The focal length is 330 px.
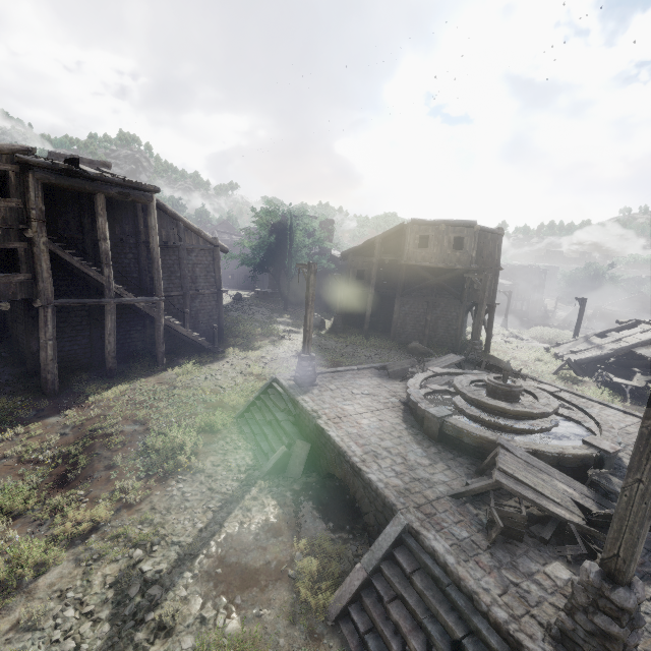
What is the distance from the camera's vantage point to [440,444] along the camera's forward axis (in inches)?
373

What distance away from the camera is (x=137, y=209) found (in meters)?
17.6

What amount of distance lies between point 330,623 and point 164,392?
11.8 meters

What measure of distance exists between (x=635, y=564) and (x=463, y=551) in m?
2.54

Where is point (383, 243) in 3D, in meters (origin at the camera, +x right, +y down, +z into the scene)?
(5.48, -7.67, 30.48)

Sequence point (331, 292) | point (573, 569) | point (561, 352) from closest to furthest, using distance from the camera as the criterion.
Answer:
point (573, 569)
point (561, 352)
point (331, 292)

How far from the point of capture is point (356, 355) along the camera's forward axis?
76.1 feet

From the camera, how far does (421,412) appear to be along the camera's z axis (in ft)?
33.2

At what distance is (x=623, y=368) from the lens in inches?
885

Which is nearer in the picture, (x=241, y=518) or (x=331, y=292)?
(x=241, y=518)

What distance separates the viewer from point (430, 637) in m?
5.16

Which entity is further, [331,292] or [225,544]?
[331,292]

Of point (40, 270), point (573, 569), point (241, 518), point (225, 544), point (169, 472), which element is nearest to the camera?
point (573, 569)

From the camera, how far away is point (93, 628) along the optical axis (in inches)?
223

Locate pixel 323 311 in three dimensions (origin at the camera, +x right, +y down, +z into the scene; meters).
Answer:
(-0.18, -1.62, 38.41)

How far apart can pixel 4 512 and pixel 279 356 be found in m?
14.0

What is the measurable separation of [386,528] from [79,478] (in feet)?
29.9

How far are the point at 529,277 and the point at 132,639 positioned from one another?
76509mm

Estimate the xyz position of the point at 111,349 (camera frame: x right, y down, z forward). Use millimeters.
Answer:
(-10299, 1150, 15656)

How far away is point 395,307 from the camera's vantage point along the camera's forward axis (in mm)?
26484

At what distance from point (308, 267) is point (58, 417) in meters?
11.4

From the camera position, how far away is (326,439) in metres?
9.50

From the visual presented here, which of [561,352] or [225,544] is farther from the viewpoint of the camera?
[561,352]
